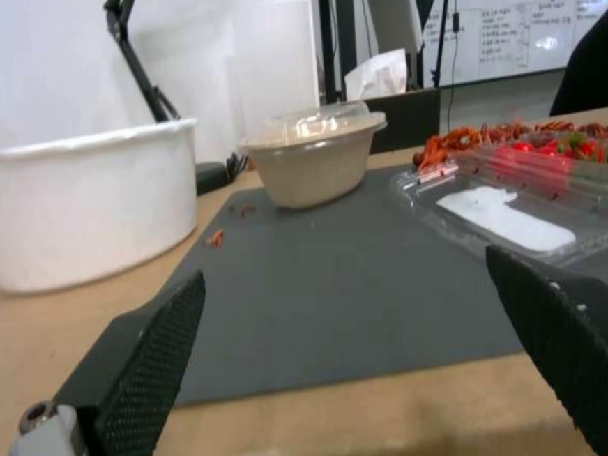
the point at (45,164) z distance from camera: 25.0 centimeters
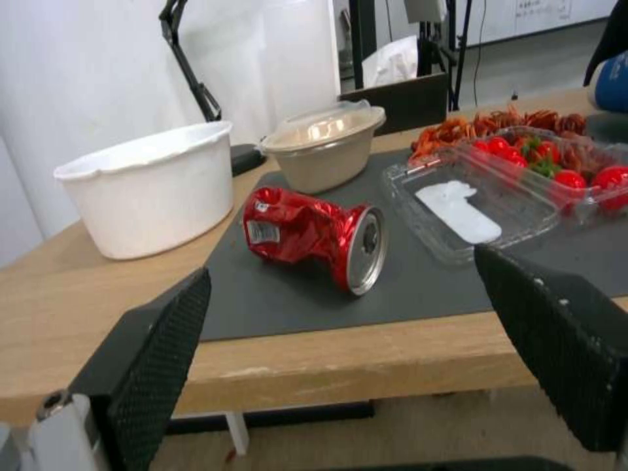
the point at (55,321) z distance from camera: 30.6 centimeters
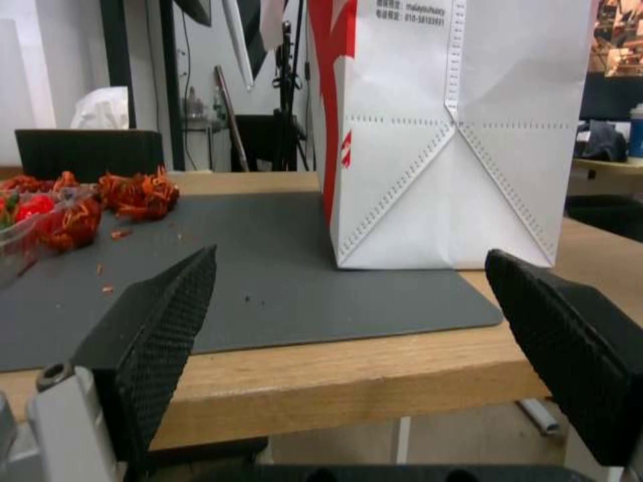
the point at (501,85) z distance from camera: 25.3 centimeters
